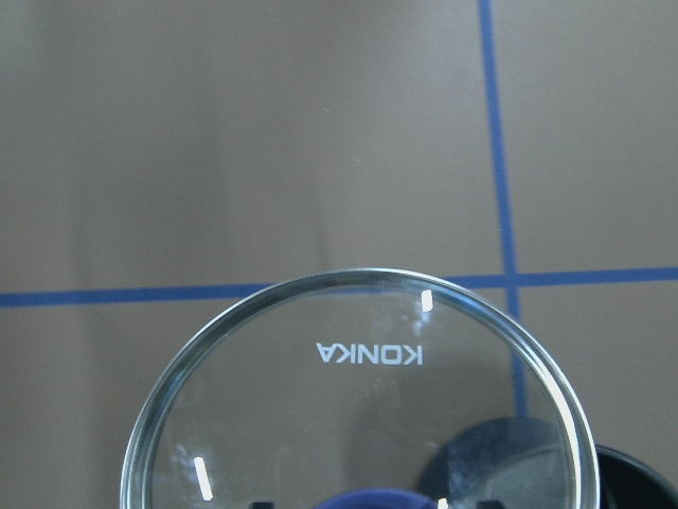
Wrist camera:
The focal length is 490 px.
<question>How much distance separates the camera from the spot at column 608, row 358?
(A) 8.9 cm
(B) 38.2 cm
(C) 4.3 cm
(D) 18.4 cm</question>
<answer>B</answer>
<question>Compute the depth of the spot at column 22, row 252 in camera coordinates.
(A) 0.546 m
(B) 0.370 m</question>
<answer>B</answer>
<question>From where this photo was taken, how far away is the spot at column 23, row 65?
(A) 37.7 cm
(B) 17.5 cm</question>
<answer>A</answer>
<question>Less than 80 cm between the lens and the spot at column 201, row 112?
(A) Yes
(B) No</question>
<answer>A</answer>
